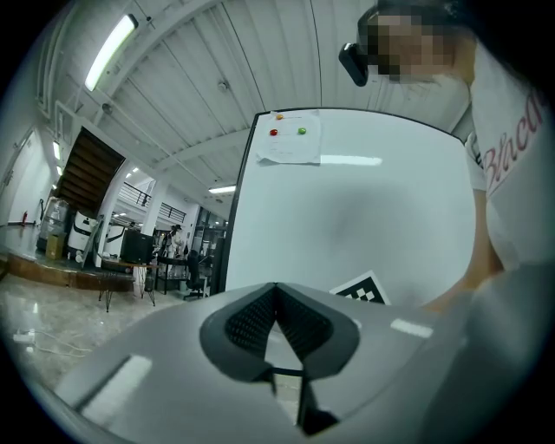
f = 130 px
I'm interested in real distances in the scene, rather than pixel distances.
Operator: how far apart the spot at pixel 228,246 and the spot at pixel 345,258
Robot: 0.277 metres
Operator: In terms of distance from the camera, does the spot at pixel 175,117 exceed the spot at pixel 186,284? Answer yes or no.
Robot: no
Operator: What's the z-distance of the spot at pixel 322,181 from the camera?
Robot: 0.323 metres
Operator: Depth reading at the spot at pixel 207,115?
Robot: 1.190 metres
